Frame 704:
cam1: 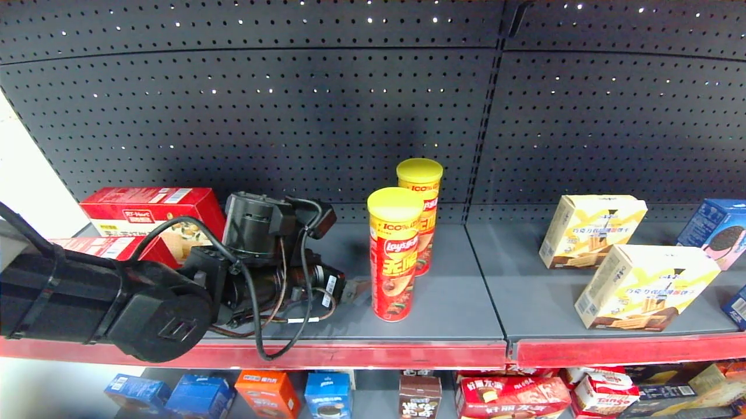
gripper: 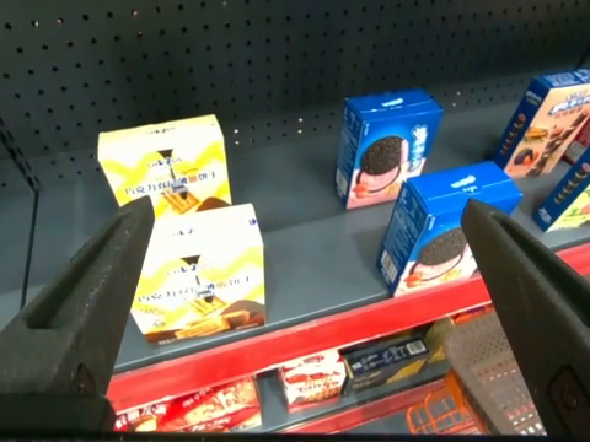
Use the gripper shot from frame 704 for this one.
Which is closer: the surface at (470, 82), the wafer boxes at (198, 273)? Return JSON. {"estimate": "wafer boxes at (198, 273)"}
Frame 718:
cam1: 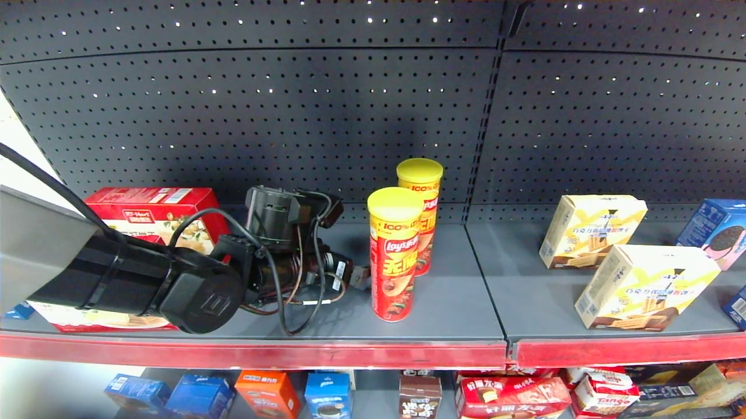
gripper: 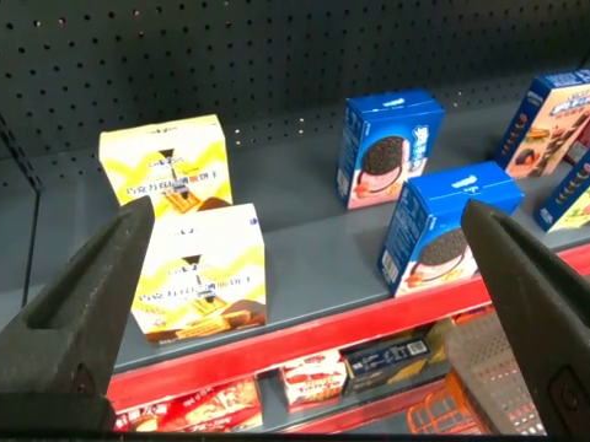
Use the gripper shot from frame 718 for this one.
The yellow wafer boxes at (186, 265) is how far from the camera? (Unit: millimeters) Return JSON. {"estimate_mm": 314}
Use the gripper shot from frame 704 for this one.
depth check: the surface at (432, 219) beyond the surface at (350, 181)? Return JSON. {"estimate": false}
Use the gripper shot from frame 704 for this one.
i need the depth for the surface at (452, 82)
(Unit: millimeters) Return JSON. {"estimate_mm": 703}
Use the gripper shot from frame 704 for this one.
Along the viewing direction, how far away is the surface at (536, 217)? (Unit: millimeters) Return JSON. {"estimate_mm": 558}
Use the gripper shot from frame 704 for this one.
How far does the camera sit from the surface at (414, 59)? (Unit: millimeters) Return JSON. {"estimate_mm": 643}
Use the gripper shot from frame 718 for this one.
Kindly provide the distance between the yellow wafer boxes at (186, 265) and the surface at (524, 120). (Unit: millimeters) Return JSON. {"estimate_mm": 480}
